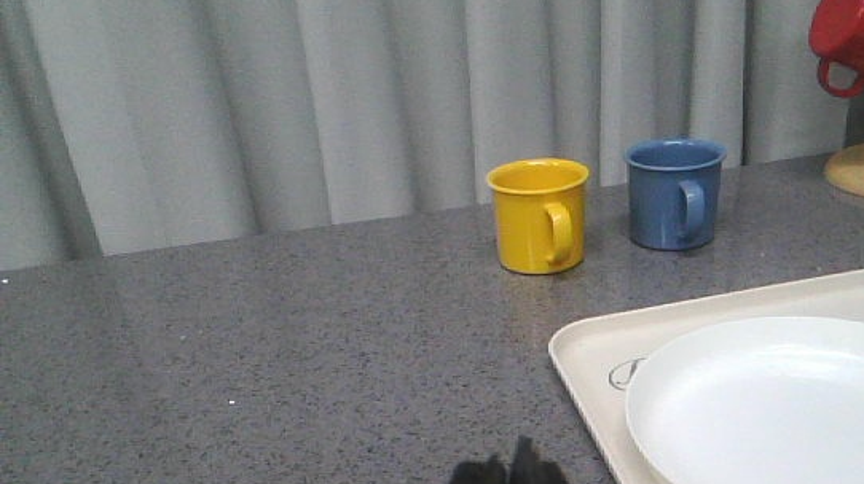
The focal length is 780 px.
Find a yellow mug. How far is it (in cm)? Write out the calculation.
Pixel: (536, 191)
Edge pixels: (494, 215), (584, 215)
Apparent span = 584 - 494 = 90 px
Actual span ≈ 6.8 cm
Depth = focal length · actual span / apparent span = 780 · 6.8 / 90 = 58.9 cm
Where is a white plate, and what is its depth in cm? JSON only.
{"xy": [837, 443], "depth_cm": 38.7}
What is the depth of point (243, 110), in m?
0.677
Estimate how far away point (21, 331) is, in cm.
57.3
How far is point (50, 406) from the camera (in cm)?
47.7
